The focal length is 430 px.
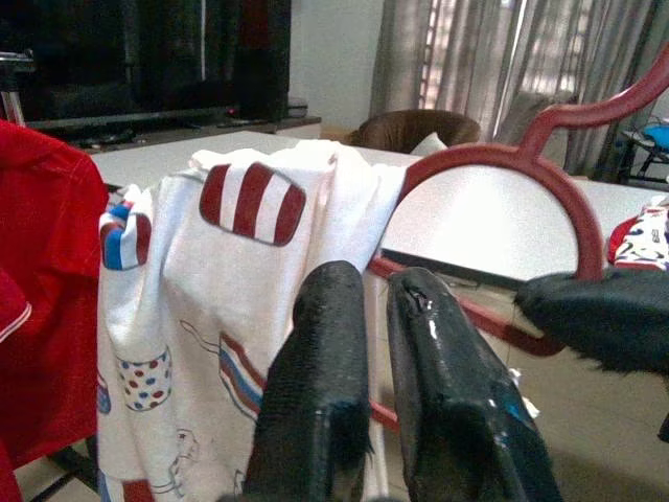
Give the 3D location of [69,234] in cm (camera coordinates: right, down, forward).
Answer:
(-40.7, -2.5, 63.1)

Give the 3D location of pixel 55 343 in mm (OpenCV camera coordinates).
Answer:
(-464, 151, 684)

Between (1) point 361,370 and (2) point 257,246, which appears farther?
(2) point 257,246

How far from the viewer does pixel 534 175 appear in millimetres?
153

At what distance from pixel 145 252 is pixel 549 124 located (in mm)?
214

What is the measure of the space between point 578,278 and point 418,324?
10.1 centimetres

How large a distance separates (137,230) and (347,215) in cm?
13.6

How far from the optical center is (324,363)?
0.061 metres

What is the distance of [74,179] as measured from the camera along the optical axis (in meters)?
0.616

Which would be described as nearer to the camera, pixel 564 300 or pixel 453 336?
pixel 453 336

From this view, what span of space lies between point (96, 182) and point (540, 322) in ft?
2.206

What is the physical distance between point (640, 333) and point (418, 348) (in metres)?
0.102

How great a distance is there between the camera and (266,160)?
210mm

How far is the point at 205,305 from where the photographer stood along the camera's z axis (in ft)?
0.771

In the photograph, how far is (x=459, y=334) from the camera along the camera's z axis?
0.224 feet

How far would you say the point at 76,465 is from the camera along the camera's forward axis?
897mm

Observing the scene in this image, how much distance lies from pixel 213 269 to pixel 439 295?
0.573 ft

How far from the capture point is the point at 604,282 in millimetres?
140

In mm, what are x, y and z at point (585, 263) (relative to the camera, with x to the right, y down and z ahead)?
(84, 4, 144)

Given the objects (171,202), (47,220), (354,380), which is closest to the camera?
(354,380)

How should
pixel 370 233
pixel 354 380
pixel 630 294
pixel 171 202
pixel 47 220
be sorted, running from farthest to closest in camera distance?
1. pixel 47 220
2. pixel 171 202
3. pixel 370 233
4. pixel 630 294
5. pixel 354 380

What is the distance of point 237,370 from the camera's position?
23.8 cm
